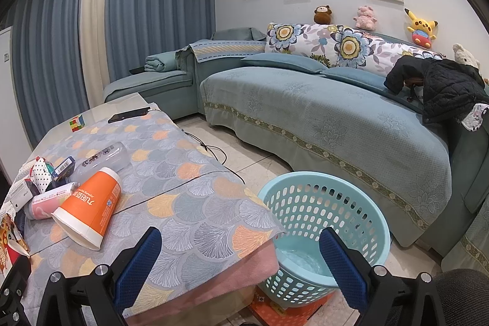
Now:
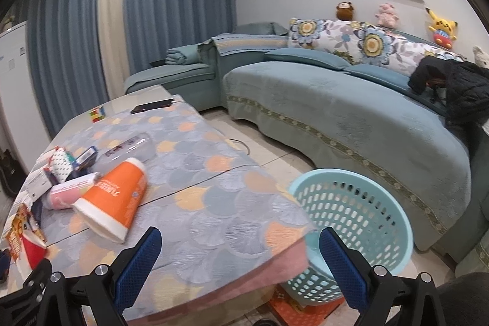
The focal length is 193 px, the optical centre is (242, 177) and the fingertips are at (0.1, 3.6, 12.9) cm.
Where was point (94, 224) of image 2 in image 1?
[72, 233]
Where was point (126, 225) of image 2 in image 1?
[101, 233]
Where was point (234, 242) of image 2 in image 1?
[202, 246]
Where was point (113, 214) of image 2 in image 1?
[89, 222]
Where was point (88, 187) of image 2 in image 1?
[65, 197]
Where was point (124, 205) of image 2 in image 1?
[99, 214]
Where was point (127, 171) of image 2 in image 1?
[102, 180]
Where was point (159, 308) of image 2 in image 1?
[134, 311]
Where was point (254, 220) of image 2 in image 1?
[221, 225]
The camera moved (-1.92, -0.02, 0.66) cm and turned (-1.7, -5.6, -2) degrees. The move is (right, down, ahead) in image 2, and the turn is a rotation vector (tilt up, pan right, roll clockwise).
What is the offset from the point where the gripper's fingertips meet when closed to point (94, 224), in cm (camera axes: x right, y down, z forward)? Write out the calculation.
In image 1: (72, 233)
Lens distortion: too large to triangulate
Depth by eye ≈ 19.0 cm
Right of the camera ≈ -19.3 cm
Down from the camera ≈ 6.1 cm
Offset = (right, down, depth) - fingertips = (-19.3, 6.1, 19.0) - (0.1, 3.6, 12.9) = (-19.4, 2.5, 6.1) cm
Would closing now pinch that exact spot? no
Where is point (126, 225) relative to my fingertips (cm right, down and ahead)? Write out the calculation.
In image 1: (101, 233)
Lens distortion: too large to triangulate
Depth by eye ≈ 20.7 cm
Right of the camera ≈ -14.7 cm
Down from the camera ≈ 6.1 cm
Offset = (right, down, depth) - fingertips = (-14.7, 6.1, 20.7) - (0.1, 3.6, 12.9) = (-14.8, 2.5, 7.8) cm
Would closing now pinch that exact spot? no
